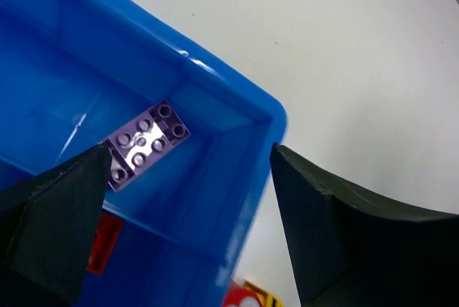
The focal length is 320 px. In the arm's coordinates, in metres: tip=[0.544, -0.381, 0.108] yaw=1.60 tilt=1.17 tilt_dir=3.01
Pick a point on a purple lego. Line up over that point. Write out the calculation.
Purple lego: pixel (147, 137)
Where the gripper would land: (151, 168)
Error right in the picture ≈ -0.007 m
Error up in the picture ≈ 0.018 m
Picture right, in the arm's axes = (cos(yaw), sin(yaw)) = (cos(1.60), sin(1.60)) = (-0.029, 1.000)
Picture up, in the arm's axes = (-sin(yaw), cos(yaw)) = (-1.000, -0.029)
Move = error right × picture right + error up × picture up = -0.007 × (-0.029, 1.000) + 0.018 × (-1.000, -0.029) = (-0.018, -0.008) m
New position = tip + move = (0.544, -0.381) + (-0.018, -0.008) = (0.526, -0.389) m
Length of the move = √((-0.018)² + (-0.008)²) = 0.01970 m
Lined up to begin with (within 0.02 m)? 0.01970 < 0.02, so yes
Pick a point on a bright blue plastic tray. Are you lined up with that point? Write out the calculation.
Bright blue plastic tray: pixel (52, 59)
Where the gripper would land: (151, 168)
Error right in the picture ≈ -0.071 m
Error up in the picture ≈ 0.069 m
Picture right, in the arm's axes = (cos(yaw), sin(yaw)) = (cos(1.60), sin(1.60)) = (-0.029, 1.000)
Picture up, in the arm's axes = (-sin(yaw), cos(yaw)) = (-1.000, -0.029)
Move = error right × picture right + error up × picture up = -0.071 × (-0.029, 1.000) + 0.069 × (-1.000, -0.029) = (-0.067, -0.073) m
New position = tip + move = (0.544, -0.381) + (-0.067, -0.073) = (0.477, -0.454) m
Length of the move = √((-0.067)² + (-0.073)²) = 0.099 m
Lined up (within 0.02 m)? 0.099 ≥ 0.02, so no
